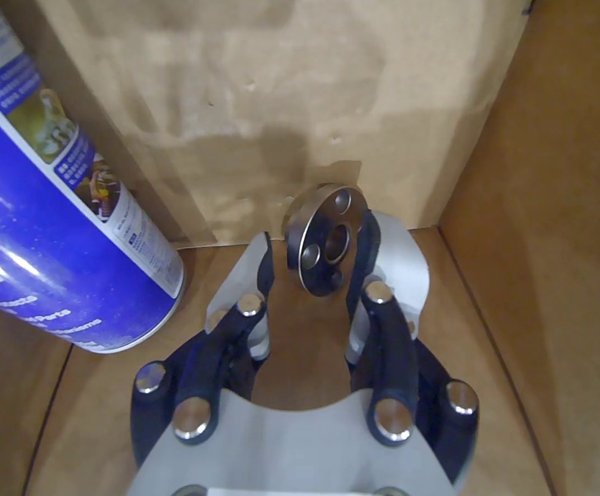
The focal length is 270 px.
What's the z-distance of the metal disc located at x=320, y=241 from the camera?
12.1 centimetres
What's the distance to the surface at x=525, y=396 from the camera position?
10.4 centimetres
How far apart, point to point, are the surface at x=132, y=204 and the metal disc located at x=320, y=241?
8.2 centimetres
